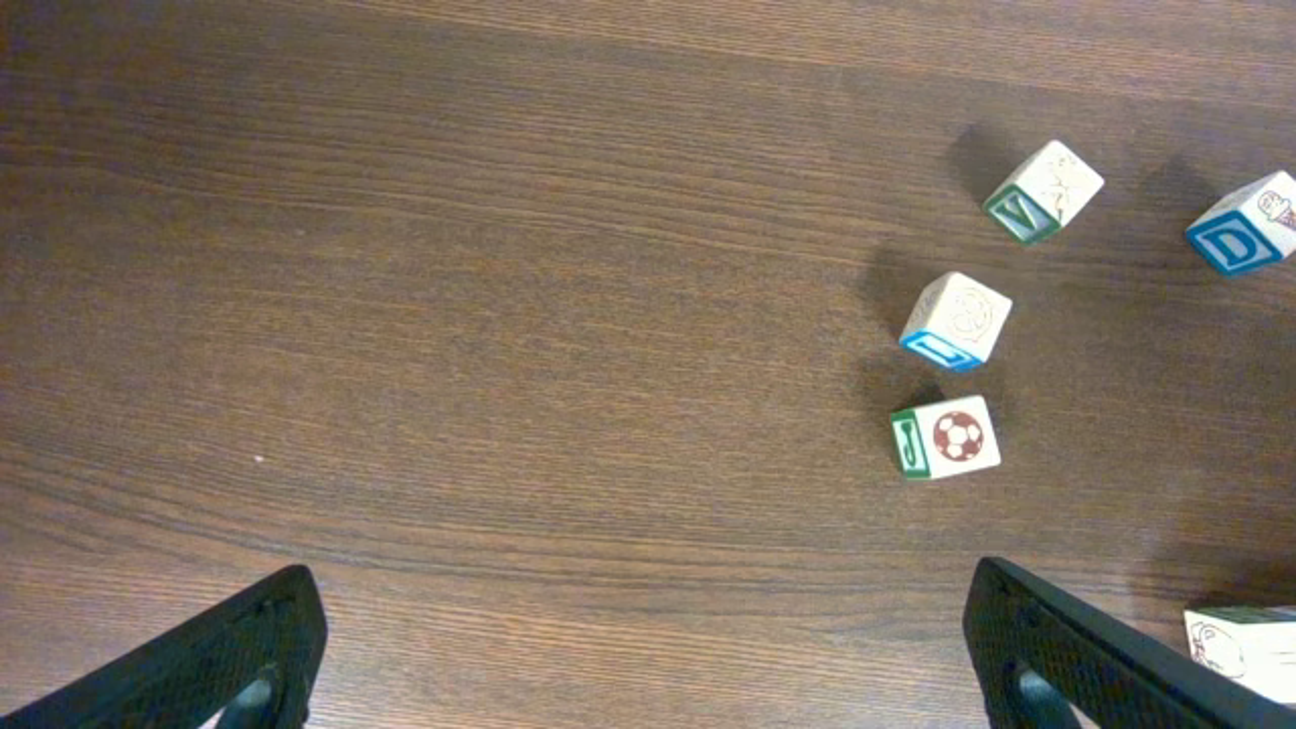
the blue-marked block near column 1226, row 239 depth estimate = 12.0 inches
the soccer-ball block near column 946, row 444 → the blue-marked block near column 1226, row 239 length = 7.0 inches
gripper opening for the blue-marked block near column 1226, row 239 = 1.2 inches
